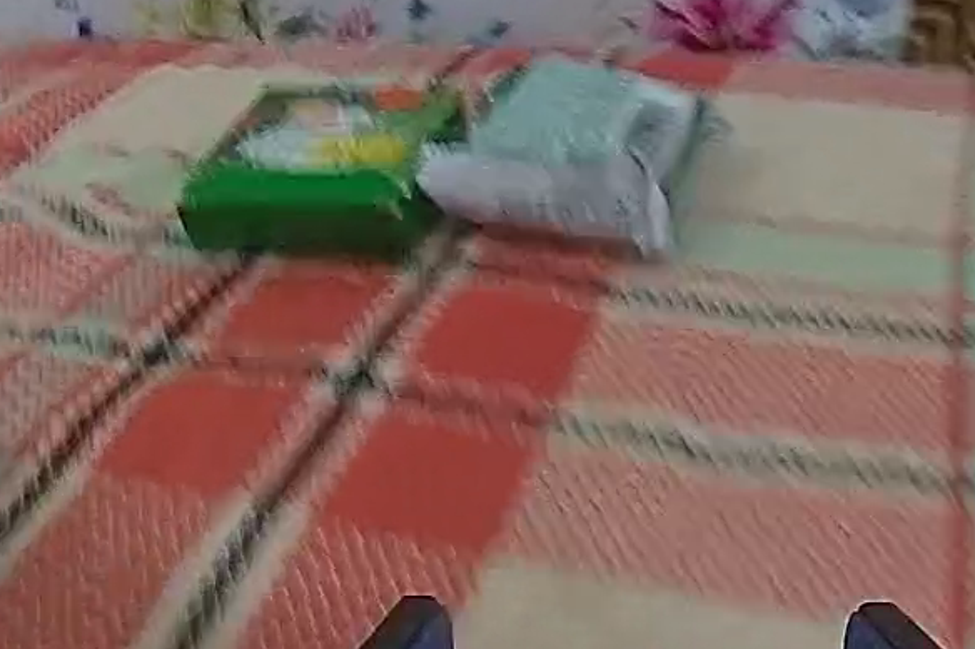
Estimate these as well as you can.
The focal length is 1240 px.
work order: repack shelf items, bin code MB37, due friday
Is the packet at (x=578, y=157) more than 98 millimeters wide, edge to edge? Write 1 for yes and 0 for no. 0
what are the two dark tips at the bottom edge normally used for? they're gripper fingers, used for grabbing and holding things.
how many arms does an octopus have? eight
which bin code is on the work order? MB37
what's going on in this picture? a blurry view of two packages lying side by side on a checked cloth, with the tips of a gripper at the bottom edge.
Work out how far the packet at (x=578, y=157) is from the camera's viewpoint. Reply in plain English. About 272 millimeters from the camera.
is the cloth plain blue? no, it's a checked pattern in red, pink and cream with dark lines.
